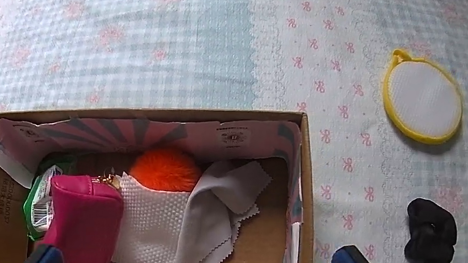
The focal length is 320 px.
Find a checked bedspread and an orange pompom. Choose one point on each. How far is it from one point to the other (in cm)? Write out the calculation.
Checked bedspread: pixel (142, 11), depth: about 41.8 cm
Orange pompom: pixel (165, 169), depth: about 28.0 cm
Gap across the image: about 22.5 cm
Depth gap = 41.8 - 28.0 = 13.8 cm
Straight-line distance = sqrt(gap across the image^2 + depth gap^2) = sqrt(22.5^2 + 13.8^2) = 26.4 cm
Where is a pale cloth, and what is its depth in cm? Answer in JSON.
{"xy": [220, 214], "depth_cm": 30.0}
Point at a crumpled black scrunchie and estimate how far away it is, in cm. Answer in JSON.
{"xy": [429, 233], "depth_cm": 23.6}
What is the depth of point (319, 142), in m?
0.32
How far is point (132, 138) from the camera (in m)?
0.31
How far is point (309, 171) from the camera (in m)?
0.22
